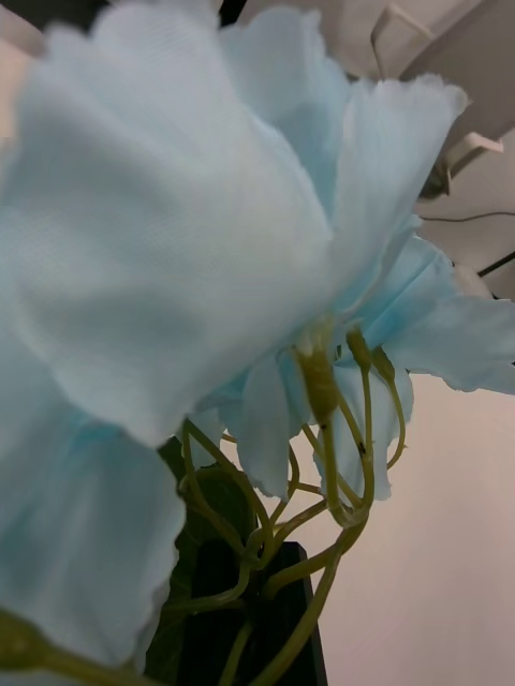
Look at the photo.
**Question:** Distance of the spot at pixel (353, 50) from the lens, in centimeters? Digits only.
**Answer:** 153.6

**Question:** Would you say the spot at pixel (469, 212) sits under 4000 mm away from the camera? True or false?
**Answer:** True

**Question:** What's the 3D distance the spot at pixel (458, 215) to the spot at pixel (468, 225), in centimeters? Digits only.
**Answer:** 8.7

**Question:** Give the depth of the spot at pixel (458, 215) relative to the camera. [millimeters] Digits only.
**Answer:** 2084

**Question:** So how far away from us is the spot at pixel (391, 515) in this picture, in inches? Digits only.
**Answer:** 14.3

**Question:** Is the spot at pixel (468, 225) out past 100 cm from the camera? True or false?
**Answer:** True

